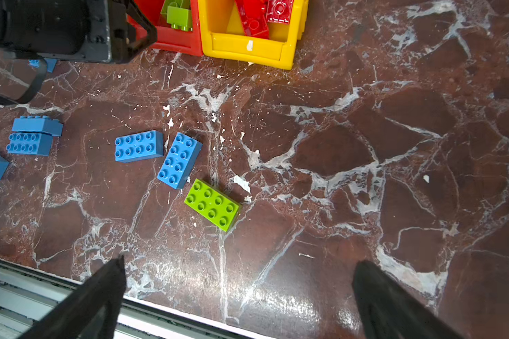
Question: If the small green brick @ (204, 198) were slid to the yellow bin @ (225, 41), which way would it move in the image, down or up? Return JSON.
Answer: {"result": "up"}

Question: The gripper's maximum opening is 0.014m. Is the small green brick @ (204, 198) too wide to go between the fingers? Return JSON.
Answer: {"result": true}

